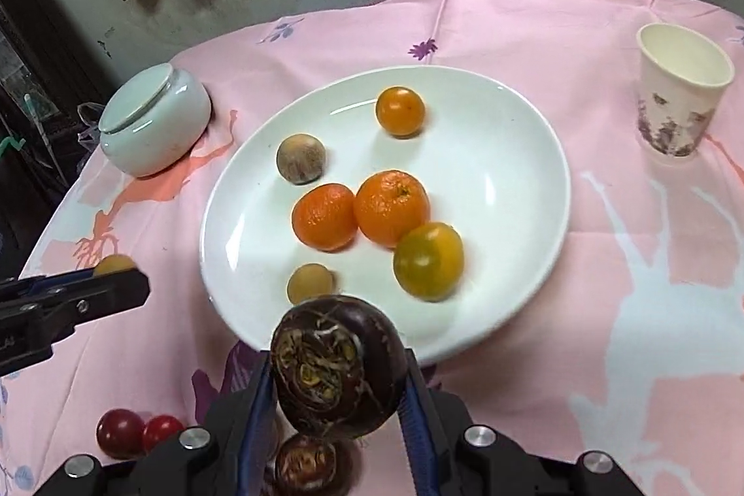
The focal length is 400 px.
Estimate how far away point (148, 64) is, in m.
1.182
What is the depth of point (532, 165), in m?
0.237
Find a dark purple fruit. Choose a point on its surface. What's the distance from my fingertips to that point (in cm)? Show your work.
Where the fingertips would meet: at (342, 371), depth ≈ 12.9 cm
Dark purple fruit: at (338, 357), depth ≈ 10.1 cm
Forward = object depth - fingertip depth = 10.1 - 12.9 = -2.8 cm
Right of the fingertips ≈ -0.1 cm
Down from the fingertips ≈ -1.2 cm
Distance = sqrt(forward^2 + right^2 + down^2) = sqrt((-2.8)^2 + (-0.1)^2 + (-1.2)^2) = 3.0 cm
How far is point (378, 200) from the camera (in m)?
0.230
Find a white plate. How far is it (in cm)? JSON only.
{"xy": [491, 165], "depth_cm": 26.2}
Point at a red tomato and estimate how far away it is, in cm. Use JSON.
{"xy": [156, 425], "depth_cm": 23.0}
